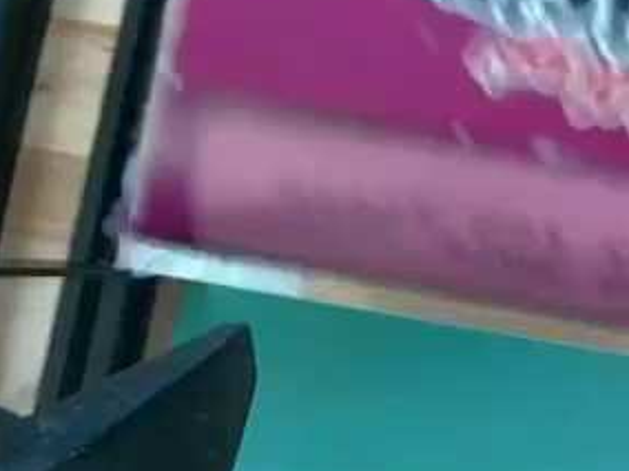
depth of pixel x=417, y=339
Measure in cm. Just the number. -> 21.8
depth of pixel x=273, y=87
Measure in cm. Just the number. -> 5.6
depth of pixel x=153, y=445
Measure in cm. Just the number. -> 8.4
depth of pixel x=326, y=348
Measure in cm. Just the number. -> 22.4
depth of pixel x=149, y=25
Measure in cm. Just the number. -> 23.0
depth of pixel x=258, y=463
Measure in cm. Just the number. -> 22.6
